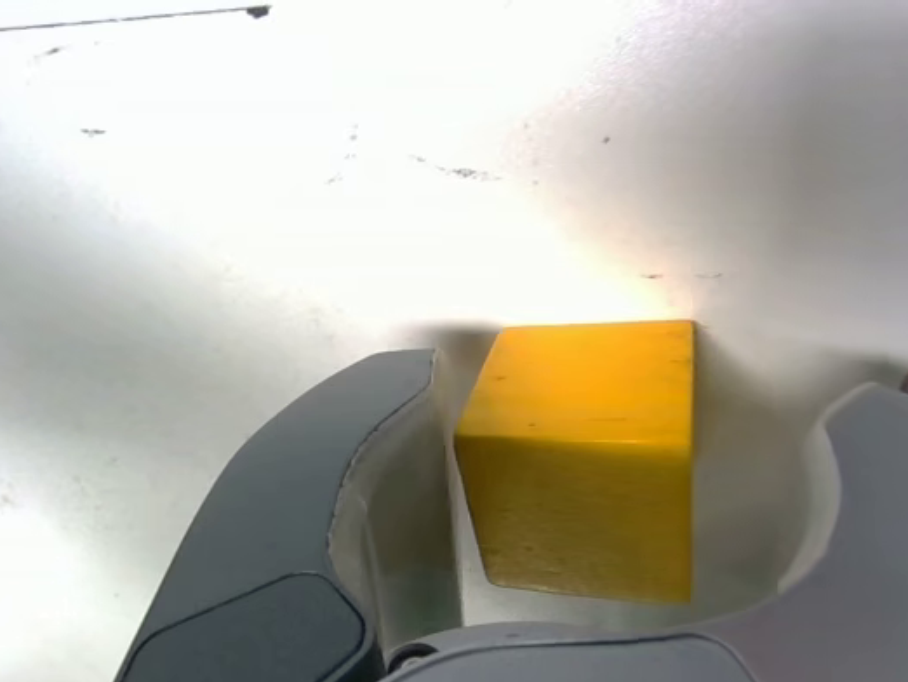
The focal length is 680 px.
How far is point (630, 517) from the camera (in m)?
0.114
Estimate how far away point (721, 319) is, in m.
0.134
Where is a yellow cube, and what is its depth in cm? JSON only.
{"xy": [573, 435], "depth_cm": 11.1}
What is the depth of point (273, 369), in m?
0.178
